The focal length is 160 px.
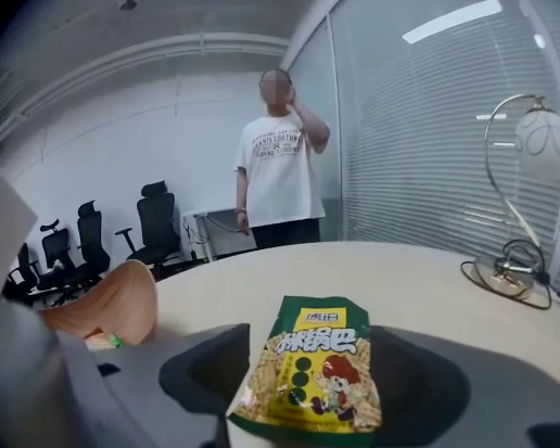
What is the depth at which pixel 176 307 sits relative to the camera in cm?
23.3

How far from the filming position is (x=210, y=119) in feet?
5.956

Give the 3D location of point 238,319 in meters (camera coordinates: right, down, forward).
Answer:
(-0.060, 0.126, 0.200)

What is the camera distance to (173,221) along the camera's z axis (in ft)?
5.671

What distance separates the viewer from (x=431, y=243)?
46.7 centimetres

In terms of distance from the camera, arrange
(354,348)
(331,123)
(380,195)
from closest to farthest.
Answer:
(354,348), (380,195), (331,123)

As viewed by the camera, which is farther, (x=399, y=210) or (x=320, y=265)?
(x=399, y=210)

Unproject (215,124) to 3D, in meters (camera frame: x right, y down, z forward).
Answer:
(-0.795, -1.195, 1.833)

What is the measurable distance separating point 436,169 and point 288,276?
633mm

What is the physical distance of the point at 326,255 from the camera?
15.16 inches

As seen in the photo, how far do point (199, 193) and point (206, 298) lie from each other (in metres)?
1.916

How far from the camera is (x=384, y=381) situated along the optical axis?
4.7 cm

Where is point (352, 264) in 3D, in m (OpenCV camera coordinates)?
(0.155, 0.086, 0.323)

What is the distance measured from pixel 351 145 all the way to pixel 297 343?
1.018 m

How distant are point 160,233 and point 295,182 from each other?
5.548 feet

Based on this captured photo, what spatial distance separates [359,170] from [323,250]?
0.642m

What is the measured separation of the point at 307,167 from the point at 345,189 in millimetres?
322

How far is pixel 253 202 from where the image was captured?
34.56 inches

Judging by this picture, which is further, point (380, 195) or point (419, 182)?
point (380, 195)

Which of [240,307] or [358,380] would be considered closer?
[358,380]

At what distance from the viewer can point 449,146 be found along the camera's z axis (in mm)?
361

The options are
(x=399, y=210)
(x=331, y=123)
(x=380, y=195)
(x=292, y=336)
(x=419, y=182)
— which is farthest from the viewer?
(x=331, y=123)

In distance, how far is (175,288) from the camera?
29.5 cm
